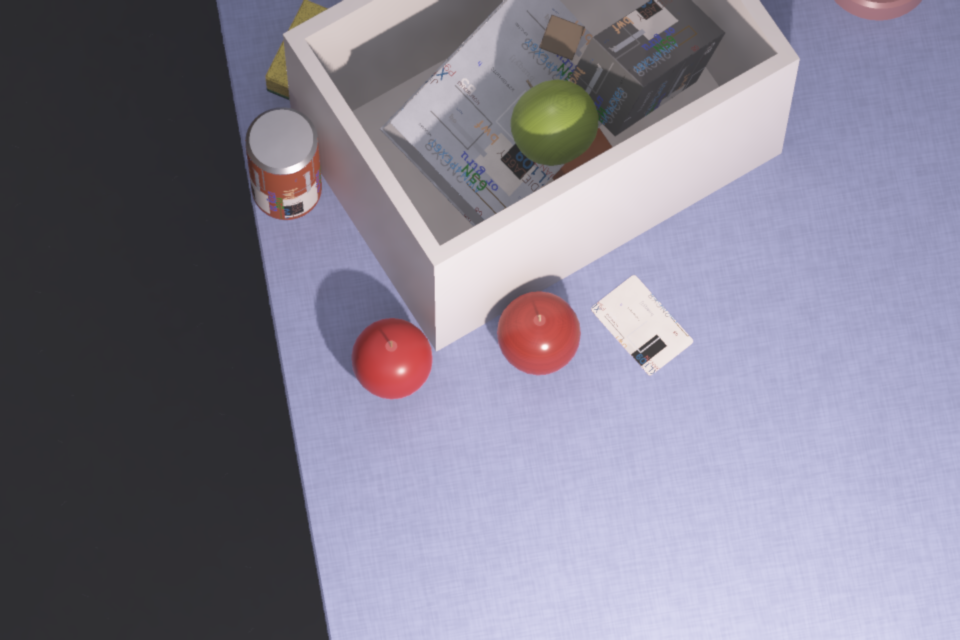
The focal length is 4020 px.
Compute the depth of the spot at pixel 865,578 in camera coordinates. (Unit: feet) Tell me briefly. That's 12 feet.
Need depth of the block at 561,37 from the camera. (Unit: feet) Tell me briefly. About 12 feet from the camera.
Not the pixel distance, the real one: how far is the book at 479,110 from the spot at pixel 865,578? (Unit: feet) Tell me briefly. Roughly 2 feet in a straight line.
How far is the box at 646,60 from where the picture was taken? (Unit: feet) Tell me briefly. 12 feet, roughly.
